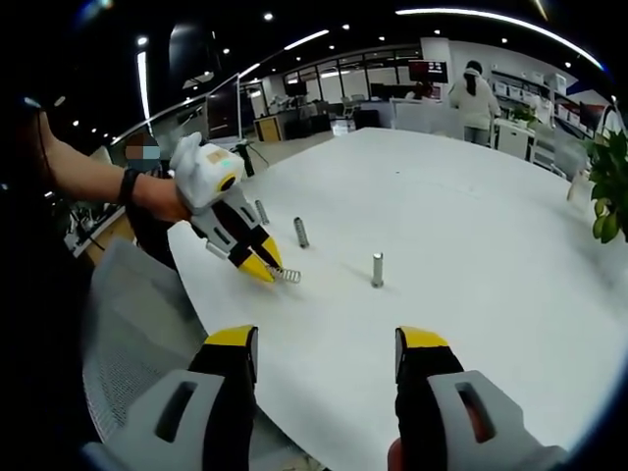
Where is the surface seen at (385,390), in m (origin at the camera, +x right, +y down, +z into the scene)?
(0.066, 0.156, 0.167)

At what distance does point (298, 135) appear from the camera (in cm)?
478.7

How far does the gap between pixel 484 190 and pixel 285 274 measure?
524 mm

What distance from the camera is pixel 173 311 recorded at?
298 millimetres

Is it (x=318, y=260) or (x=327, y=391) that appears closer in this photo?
(x=327, y=391)

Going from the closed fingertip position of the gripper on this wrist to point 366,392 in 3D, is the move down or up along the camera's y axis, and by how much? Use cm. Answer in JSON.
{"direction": "down", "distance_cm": 9.6}

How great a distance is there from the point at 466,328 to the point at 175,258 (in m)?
0.586

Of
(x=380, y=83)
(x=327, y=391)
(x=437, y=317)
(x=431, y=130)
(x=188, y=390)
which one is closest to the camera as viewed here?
(x=188, y=390)

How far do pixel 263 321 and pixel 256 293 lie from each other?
53 millimetres

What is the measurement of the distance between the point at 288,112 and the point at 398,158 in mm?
5008

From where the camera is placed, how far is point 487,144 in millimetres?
1690

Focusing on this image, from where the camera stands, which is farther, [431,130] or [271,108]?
[271,108]

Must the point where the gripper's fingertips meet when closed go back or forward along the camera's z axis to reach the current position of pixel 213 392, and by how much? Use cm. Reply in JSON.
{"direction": "back", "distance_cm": 7.8}

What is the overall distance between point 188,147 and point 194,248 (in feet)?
1.099

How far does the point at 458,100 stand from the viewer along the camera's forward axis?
60.66 inches

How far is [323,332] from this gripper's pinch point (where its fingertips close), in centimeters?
12.3

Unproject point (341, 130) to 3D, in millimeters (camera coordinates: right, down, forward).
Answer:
(499, -2689, 4626)

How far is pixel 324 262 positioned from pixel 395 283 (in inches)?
4.59

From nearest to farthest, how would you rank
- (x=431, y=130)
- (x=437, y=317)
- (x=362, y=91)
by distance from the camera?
(x=437, y=317), (x=431, y=130), (x=362, y=91)

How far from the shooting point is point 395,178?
51.8 centimetres

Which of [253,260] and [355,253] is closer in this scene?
[253,260]

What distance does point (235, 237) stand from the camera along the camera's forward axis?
261mm

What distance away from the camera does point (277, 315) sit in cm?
26.5

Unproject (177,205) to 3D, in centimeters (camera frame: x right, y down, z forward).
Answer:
(-17.8, -4.2, 20.9)

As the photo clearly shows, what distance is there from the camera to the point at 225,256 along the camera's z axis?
0.227 meters

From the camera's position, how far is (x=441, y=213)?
0.372m

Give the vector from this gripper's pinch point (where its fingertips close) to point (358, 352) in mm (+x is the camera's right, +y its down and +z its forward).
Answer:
(38, 66, 82)
